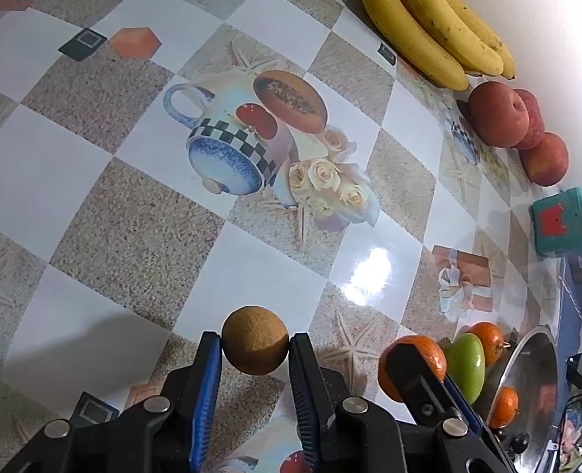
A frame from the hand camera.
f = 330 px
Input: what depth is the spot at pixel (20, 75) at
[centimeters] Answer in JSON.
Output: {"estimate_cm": 12.1}
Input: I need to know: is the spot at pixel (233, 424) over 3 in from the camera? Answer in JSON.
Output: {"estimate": true}
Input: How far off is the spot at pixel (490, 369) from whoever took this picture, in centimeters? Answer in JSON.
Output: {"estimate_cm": 23.6}
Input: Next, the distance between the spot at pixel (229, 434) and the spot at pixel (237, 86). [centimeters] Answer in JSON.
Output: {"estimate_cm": 19.1}
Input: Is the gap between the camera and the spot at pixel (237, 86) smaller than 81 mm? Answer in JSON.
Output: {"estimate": false}
